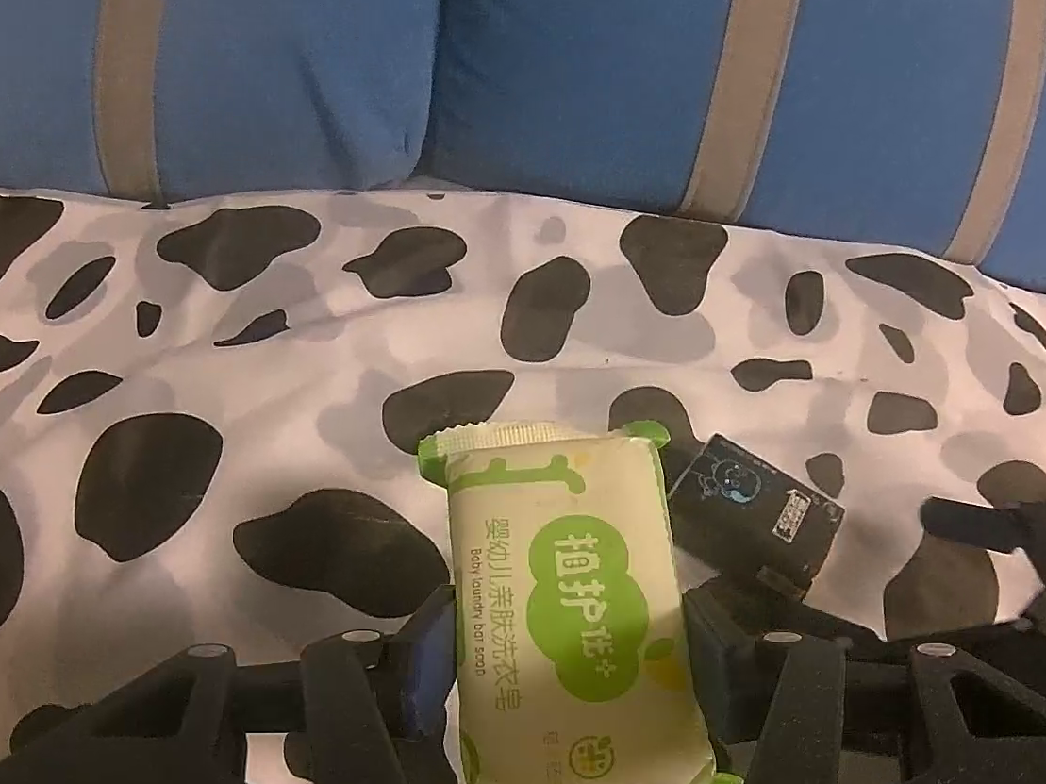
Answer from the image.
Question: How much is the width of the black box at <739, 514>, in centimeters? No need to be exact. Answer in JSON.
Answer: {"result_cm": 7}

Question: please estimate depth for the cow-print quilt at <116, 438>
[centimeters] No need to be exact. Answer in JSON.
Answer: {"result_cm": 26}

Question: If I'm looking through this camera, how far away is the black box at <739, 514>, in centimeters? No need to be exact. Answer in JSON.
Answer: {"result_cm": 29}

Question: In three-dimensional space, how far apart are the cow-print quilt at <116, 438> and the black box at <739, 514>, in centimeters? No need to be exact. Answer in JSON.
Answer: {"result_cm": 27}

